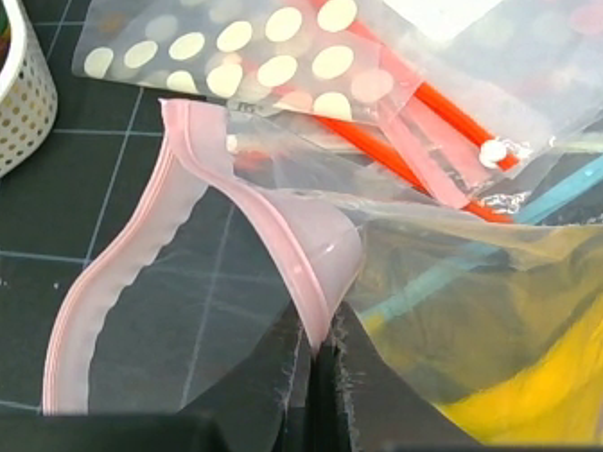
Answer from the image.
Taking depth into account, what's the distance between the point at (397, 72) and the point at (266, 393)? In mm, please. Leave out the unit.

404

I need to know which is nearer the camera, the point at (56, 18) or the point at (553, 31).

point at (553, 31)

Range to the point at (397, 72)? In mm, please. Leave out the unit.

470

